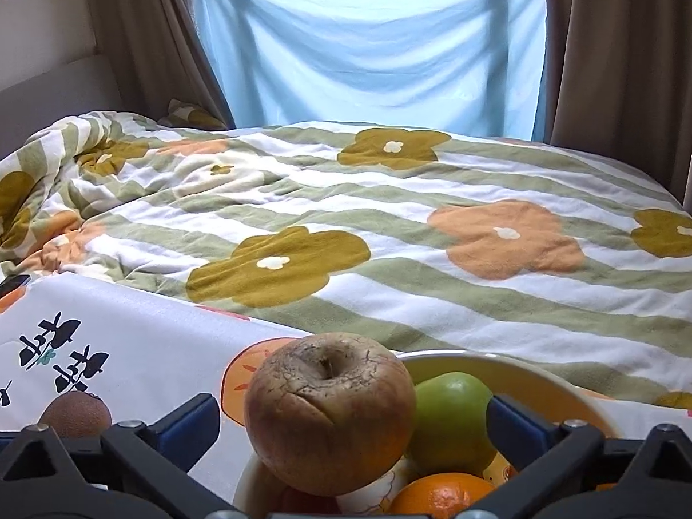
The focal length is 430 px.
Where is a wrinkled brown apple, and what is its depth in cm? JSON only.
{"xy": [329, 403], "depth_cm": 14.7}
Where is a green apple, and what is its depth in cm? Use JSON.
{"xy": [450, 439], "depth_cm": 17.8}
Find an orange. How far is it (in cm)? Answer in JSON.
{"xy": [444, 494], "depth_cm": 15.0}
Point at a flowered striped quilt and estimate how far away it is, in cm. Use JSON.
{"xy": [561, 261], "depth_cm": 65.2}
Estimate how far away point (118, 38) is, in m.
1.31
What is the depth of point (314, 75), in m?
1.40
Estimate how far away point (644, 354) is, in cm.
46.5
